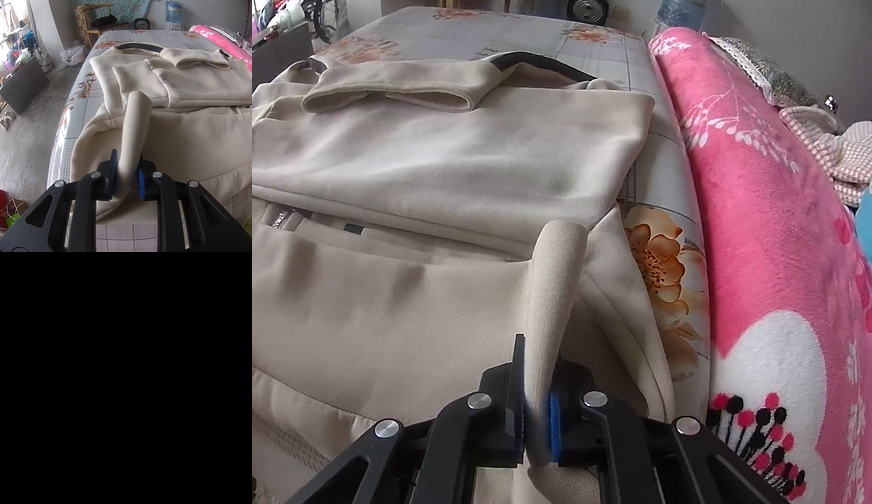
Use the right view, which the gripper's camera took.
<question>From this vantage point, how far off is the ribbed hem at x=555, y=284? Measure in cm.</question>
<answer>10.1 cm from the camera.</answer>
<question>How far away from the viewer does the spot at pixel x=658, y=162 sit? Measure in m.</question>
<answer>0.231 m, roughly.</answer>
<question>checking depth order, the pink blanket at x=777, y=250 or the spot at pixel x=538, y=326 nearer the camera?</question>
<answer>The spot at pixel x=538, y=326, it seems.</answer>
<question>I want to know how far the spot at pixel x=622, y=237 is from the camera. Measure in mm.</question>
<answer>Roughly 163 mm from the viewpoint.</answer>
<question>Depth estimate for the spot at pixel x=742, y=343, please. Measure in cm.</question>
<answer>Estimated at 15.6 cm.</answer>
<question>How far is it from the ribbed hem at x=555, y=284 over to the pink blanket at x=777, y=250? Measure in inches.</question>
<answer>About 7.4 in, straight-line.</answer>
